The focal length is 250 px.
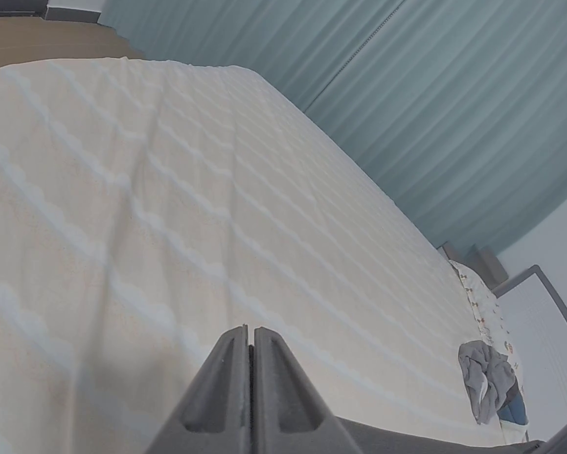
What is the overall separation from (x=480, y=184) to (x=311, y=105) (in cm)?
117.7

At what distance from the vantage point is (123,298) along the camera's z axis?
0.172 meters

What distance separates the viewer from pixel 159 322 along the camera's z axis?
18.1cm

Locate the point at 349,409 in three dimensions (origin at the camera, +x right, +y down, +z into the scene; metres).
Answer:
(0.081, 0.214, 0.264)

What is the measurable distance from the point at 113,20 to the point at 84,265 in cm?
235.9

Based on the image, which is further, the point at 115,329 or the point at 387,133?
the point at 387,133

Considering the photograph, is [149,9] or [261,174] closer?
[261,174]

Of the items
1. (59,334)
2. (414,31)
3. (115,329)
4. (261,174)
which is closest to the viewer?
(59,334)

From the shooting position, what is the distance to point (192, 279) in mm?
227

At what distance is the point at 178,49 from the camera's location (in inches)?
53.99

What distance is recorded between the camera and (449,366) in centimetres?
52.4

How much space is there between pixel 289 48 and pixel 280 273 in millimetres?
1415

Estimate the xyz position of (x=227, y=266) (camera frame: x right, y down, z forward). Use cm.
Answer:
(-5.9, 4.3, 26.8)

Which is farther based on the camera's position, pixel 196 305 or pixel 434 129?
pixel 434 129

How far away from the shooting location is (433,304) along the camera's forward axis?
27.46 inches

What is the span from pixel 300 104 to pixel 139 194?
1361 mm

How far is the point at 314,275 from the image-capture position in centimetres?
37.1

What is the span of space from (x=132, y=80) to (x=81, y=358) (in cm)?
42.8

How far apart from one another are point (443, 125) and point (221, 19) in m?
1.470

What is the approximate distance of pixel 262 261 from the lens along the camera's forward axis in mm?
312

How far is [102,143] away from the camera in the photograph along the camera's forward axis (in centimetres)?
23.9

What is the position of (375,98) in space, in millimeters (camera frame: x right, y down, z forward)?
(532, -705, 1287)

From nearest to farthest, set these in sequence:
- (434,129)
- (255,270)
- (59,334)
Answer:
(59,334), (255,270), (434,129)
